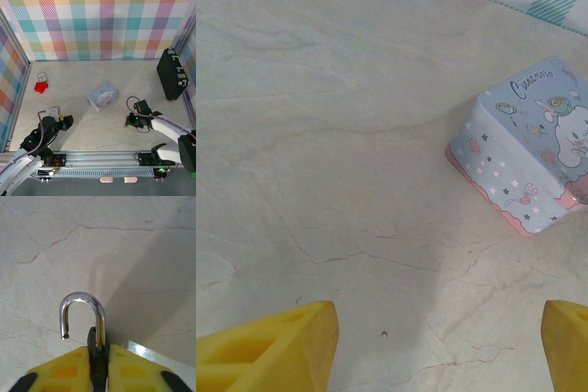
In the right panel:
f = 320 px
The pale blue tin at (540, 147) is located 20.8 cm from the end effector's fingertips.
